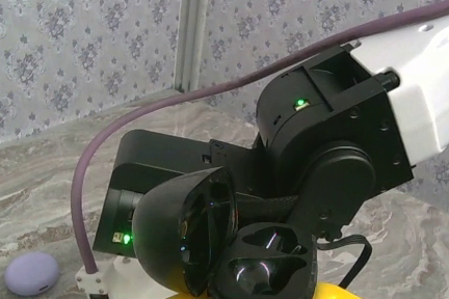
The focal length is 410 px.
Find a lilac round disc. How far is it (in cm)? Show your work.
Pixel: (31, 272)
Opposite edges: (31, 252), (31, 295)
Span in the image = 295 − 252 = 43 px
Real span ≈ 4.5 cm
Distance = focal length × real span / span in the image = 410 × 4.5 / 43 = 42.9 cm
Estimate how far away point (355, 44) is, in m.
0.21
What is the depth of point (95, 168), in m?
0.60
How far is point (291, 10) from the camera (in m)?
0.78
